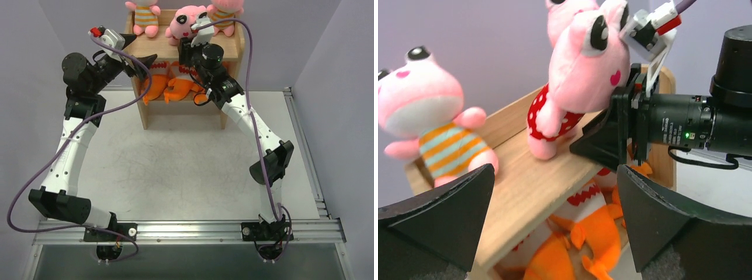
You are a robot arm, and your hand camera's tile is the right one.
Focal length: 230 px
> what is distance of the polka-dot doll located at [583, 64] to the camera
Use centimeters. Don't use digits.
twenty-one centimetres
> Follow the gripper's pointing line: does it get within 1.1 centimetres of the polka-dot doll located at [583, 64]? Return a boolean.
false
